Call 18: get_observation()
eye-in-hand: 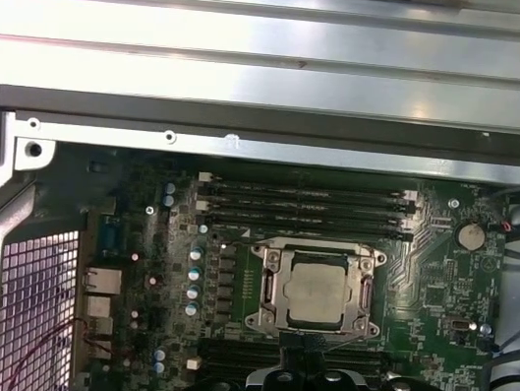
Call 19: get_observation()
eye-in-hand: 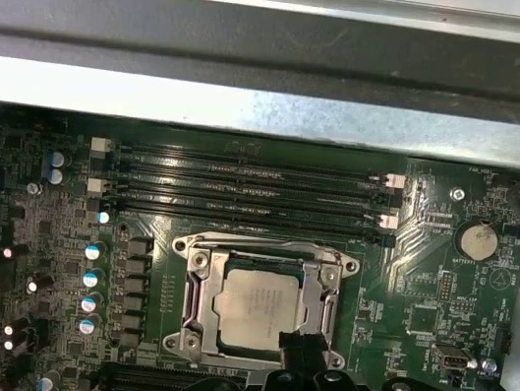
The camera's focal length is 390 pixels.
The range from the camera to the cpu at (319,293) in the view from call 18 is twenty-nine centimetres.
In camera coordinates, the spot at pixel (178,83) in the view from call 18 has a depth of thirty-two centimetres.
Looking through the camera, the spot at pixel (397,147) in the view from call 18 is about fourteen centimetres away.
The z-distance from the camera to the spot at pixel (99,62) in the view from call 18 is thirty-one centimetres.
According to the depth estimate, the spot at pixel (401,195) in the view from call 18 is twenty-eight centimetres from the camera.
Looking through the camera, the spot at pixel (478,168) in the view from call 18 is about fourteen centimetres away.
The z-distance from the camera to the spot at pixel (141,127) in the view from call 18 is fifteen centimetres.
